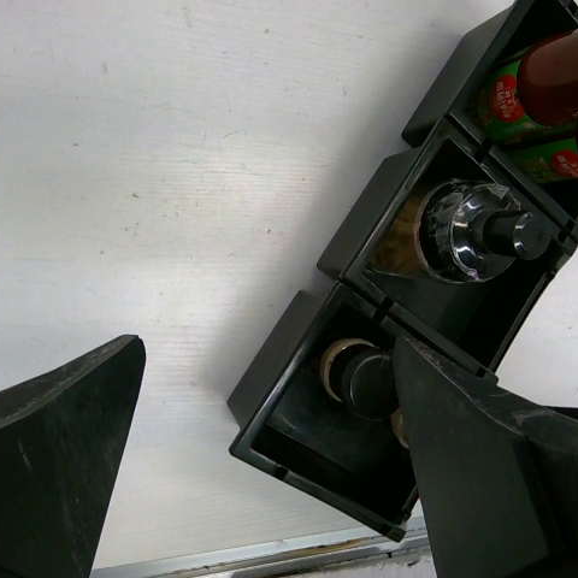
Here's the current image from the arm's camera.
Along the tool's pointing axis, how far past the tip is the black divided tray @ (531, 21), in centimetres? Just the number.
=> 26.9
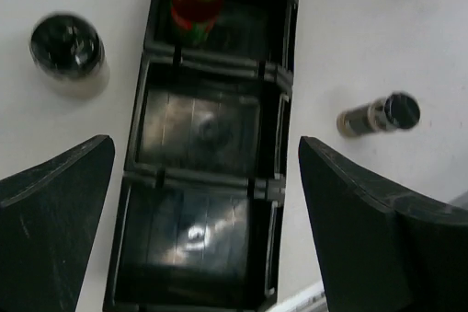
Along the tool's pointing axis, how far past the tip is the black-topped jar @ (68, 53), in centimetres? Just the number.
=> 14.3
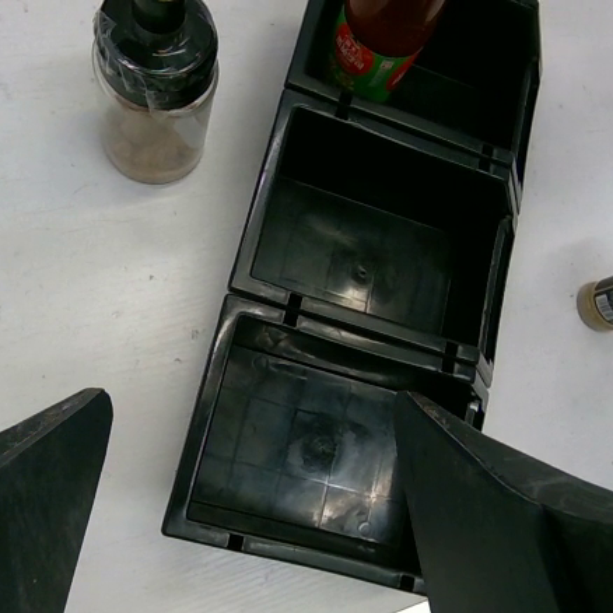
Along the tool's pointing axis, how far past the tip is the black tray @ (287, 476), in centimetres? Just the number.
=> 7.0
